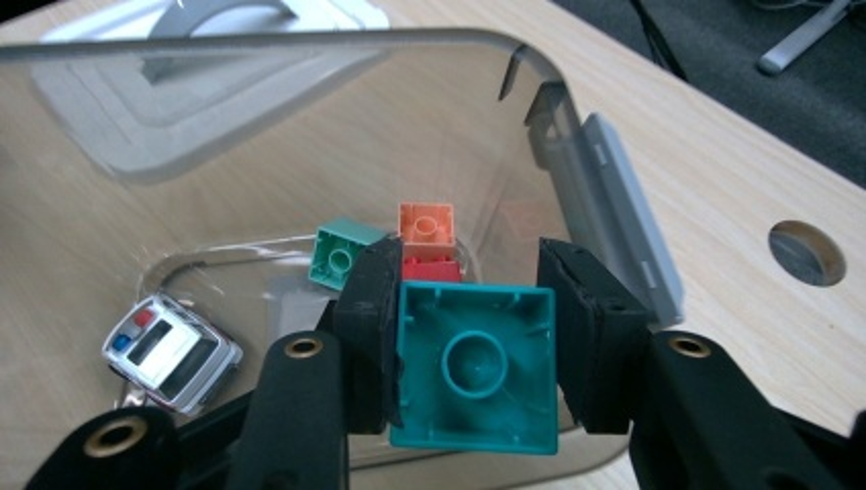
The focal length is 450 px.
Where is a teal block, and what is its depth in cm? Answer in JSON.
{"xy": [476, 335], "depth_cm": 8.4}
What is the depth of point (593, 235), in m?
0.145
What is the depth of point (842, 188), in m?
0.325
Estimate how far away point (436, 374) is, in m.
0.087
